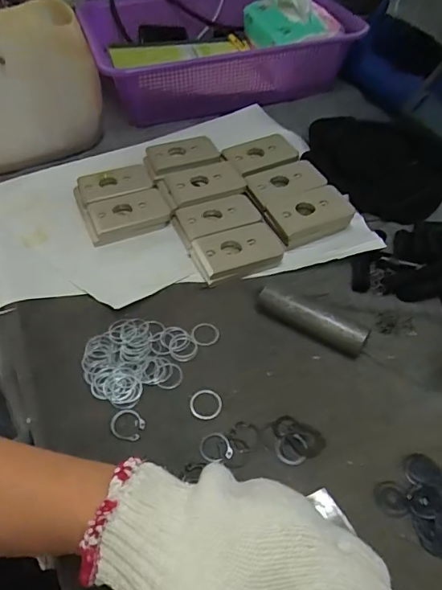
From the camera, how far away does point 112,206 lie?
480 mm

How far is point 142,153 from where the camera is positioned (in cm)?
54.6

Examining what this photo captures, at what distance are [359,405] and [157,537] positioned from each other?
0.201 metres

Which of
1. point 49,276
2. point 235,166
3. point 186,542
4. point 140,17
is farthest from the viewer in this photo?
point 140,17

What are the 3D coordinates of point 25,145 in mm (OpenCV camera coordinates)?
(-229, -175, 544)

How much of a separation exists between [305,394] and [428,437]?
9.1 cm

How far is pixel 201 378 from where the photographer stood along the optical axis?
363 millimetres

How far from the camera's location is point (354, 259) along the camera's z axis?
440mm

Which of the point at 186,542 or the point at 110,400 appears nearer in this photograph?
the point at 186,542

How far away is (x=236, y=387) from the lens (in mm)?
358

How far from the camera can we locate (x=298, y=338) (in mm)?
391

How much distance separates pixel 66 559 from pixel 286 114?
22.30 inches

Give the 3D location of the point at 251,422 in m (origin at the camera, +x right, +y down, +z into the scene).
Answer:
(0.022, 0.093, 0.340)

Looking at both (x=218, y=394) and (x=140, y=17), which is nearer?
(x=218, y=394)

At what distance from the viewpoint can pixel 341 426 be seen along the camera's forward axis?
0.340m

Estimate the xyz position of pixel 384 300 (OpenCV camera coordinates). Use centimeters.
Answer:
(14.5, 0.5, 41.2)

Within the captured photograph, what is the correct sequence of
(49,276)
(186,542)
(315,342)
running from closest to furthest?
1. (186,542)
2. (315,342)
3. (49,276)

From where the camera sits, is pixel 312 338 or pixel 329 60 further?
pixel 329 60

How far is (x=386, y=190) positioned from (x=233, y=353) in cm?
27.1

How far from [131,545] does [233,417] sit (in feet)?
0.479

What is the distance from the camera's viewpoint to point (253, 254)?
0.437 meters

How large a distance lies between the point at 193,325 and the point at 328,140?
0.285 metres

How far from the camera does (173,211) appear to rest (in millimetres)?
477
